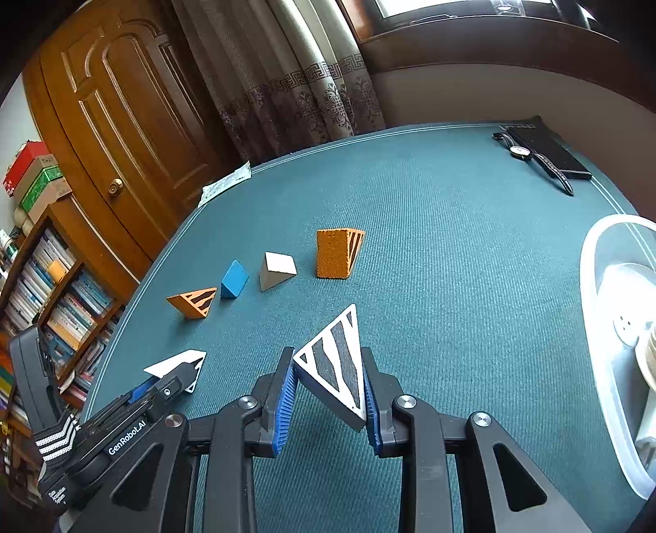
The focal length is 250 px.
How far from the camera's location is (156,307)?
30.4cm

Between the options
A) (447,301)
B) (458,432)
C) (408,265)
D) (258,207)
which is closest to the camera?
(458,432)

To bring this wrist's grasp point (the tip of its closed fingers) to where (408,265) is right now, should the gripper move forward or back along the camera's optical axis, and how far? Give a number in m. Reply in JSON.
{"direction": "forward", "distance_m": 0.064}

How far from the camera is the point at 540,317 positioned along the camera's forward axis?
0.12 metres

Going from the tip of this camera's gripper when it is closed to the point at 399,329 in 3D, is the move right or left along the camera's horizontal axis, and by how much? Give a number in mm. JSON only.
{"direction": "right", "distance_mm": 45}

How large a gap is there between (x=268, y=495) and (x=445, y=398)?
0.12 metres

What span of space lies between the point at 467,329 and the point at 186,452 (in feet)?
0.52

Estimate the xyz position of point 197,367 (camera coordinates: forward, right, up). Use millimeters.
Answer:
(198, -119, -72)

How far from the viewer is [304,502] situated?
0.352 feet

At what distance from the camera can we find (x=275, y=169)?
0.46 meters

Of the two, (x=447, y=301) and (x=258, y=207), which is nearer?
(x=447, y=301)

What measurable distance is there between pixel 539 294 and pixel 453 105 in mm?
528

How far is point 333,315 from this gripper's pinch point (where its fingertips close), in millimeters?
62

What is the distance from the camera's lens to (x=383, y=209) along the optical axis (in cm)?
25.2

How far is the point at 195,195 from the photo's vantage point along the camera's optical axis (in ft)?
3.13

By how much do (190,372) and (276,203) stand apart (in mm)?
262

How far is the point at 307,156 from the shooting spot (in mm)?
441

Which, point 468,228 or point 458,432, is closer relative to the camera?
point 458,432

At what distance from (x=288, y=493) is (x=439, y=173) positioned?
0.34 metres

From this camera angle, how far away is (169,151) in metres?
0.79

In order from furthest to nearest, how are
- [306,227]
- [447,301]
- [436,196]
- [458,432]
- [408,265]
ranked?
[306,227]
[436,196]
[408,265]
[447,301]
[458,432]

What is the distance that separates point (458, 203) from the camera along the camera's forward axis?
0.22 m

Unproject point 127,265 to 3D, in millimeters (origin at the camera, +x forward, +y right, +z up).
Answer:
(876, -926, 107)

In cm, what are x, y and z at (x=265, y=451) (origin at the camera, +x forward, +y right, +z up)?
(6.3, -1.9, -4.9)

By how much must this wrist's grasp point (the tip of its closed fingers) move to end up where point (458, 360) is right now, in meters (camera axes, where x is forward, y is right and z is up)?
(0.004, 0.076, -0.006)

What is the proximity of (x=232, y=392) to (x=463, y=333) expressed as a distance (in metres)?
0.17

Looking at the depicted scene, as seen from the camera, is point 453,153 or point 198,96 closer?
point 453,153
